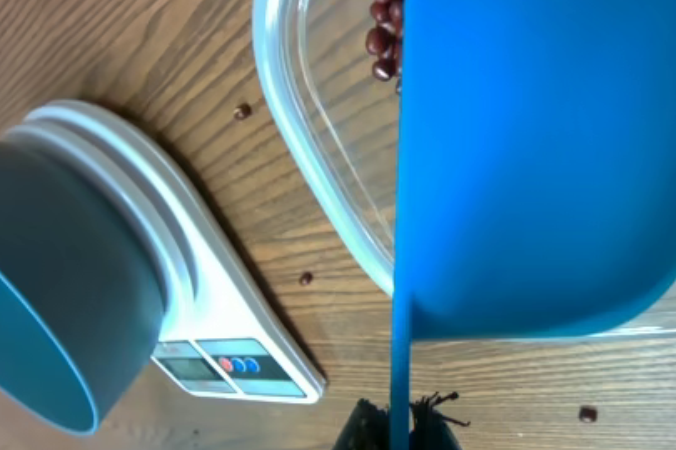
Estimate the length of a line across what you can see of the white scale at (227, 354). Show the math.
Physical size ≈ 21.4 cm
Edges: (57, 102), (258, 399)
Size in pixels = √((258 - 57)² + (399 - 102)²) = 359 px
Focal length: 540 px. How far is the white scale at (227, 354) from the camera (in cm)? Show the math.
Distance from the camera = focal length × physical size / size in pixels = 540 × 21.4 / 359 = 32.2 cm
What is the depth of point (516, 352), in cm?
25.0
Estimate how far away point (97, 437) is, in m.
0.68
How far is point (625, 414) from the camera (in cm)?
23.9
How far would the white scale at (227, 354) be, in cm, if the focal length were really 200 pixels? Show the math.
Distance from the camera = focal length × physical size / size in pixels = 200 × 21.4 / 359 = 11.9 cm
